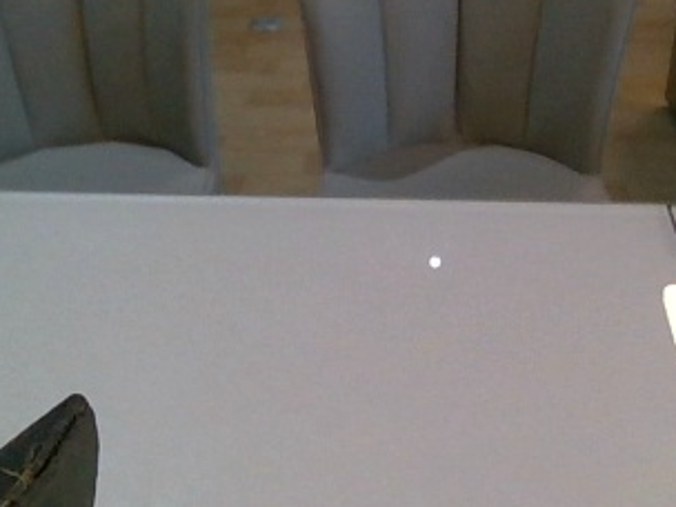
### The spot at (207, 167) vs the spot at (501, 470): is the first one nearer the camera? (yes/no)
no

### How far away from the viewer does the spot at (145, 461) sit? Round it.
57 cm

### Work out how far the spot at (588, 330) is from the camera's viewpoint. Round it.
66 cm

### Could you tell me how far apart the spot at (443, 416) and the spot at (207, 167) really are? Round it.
87 cm

